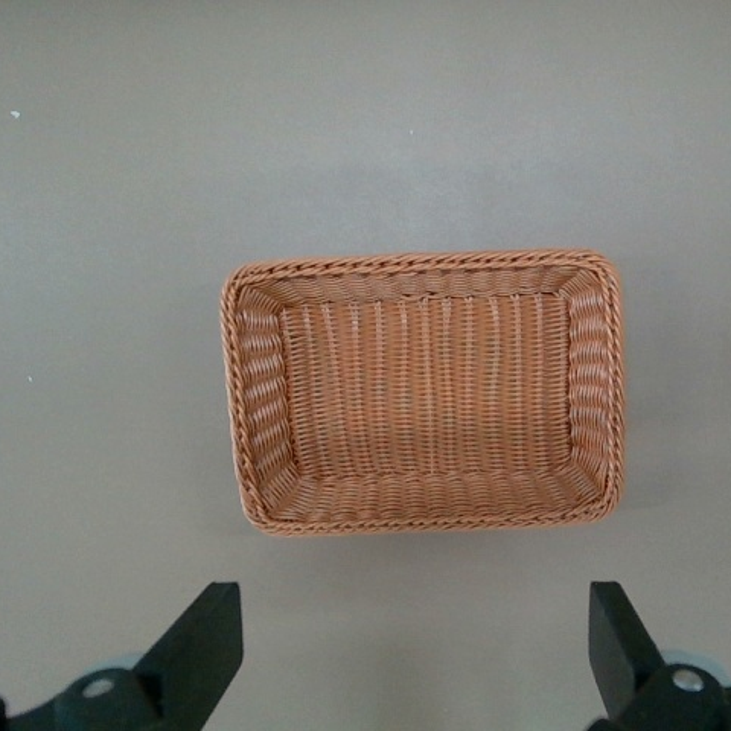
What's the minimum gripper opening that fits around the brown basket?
About 24.1 centimeters
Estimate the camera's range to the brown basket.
About 57.1 centimeters
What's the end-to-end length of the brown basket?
About 34.0 centimeters
